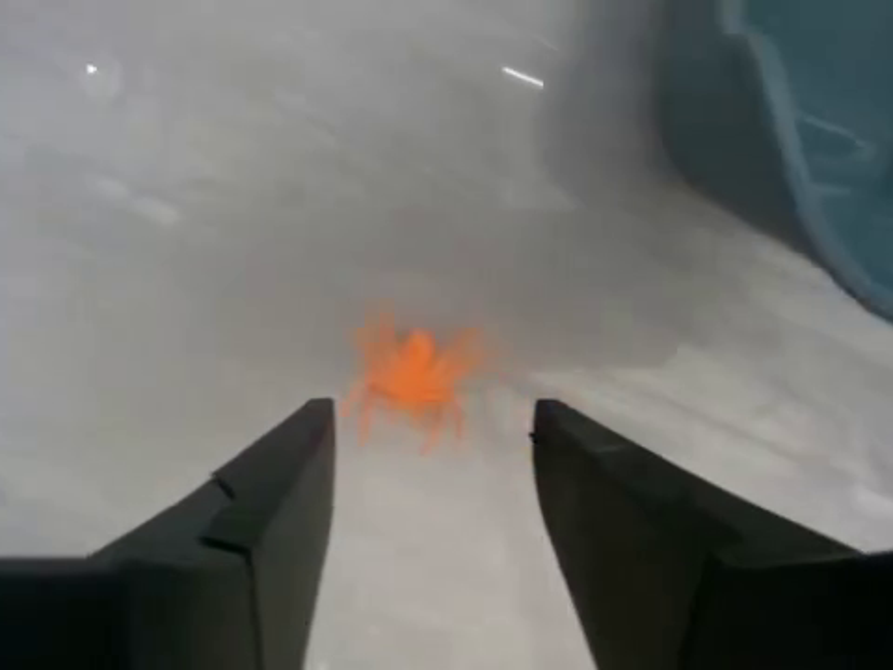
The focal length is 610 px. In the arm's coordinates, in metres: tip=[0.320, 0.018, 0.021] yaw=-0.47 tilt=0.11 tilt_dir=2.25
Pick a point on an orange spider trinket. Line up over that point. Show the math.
Orange spider trinket: at (412, 375)
Going straight down, the gripper lands at: (450, 374)
Error right in the picture: about -0.009 m
Error up in the picture: about 0.000 m
Picture right, in the arm's axes = (cos(yaw), sin(yaw)) = (cos(-0.47), sin(-0.47)) = (0.892, -0.453)
Picture up, in the arm's axes = (-sin(yaw), cos(yaw)) = (0.453, 0.892)
Move = error right * picture right + error up * picture up = -0.009 * (0.892, -0.453) + 0.000 * (0.453, 0.892) = (-0.008, 0.004) m
Goal = tip + move = (0.320, 0.018) + (-0.008, 0.004) = (0.312, 0.022) m
Length of the move = sqrt((-0.008)^2 + 0.004^2) = 0.009 m
Lined up before the move (within 0.02 m)? 0.009 < 0.02, so yes
